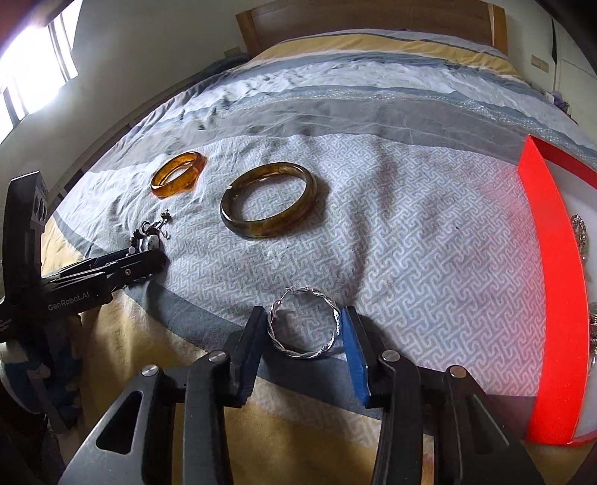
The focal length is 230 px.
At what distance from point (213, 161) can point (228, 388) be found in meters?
0.23

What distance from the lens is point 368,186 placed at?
5.87 inches

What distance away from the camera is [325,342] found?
101 mm

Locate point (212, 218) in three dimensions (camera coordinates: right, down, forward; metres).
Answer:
(-0.071, -0.028, 0.168)

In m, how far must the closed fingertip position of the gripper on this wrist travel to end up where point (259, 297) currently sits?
0.03

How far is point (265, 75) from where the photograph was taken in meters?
0.59

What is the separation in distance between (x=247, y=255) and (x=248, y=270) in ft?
0.04

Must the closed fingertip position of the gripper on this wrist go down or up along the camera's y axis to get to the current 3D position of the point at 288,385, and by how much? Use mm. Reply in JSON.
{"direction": "down", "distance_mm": 23}

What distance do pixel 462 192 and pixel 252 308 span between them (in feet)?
0.51

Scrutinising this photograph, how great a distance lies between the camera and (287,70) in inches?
22.71

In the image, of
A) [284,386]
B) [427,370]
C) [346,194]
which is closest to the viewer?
[427,370]

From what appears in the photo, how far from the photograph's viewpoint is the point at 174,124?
0.46 metres

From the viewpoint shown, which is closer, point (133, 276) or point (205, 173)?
point (133, 276)

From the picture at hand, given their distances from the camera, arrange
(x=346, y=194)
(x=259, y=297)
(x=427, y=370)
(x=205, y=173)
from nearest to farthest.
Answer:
(x=427, y=370)
(x=259, y=297)
(x=346, y=194)
(x=205, y=173)

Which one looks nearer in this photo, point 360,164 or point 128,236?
point 360,164

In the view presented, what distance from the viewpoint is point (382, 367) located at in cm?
7.1

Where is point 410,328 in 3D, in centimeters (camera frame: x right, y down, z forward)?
(4.9, 3.4, 9.4)

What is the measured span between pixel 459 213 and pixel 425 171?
47mm

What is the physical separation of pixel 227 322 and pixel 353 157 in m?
0.15

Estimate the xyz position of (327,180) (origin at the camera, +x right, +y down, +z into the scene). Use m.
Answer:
(0.017, -0.054, 0.163)

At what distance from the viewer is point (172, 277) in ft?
0.46

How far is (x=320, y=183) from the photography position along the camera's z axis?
0.16 m

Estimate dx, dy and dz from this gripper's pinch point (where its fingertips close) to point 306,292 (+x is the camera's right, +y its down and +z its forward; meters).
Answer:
(0.001, -0.017, -0.011)

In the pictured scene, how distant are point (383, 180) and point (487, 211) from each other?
3.05 inches

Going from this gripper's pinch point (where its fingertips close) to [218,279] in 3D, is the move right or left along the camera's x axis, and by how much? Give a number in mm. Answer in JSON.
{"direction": "left", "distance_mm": 53}

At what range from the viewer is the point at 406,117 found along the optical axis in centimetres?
20.8
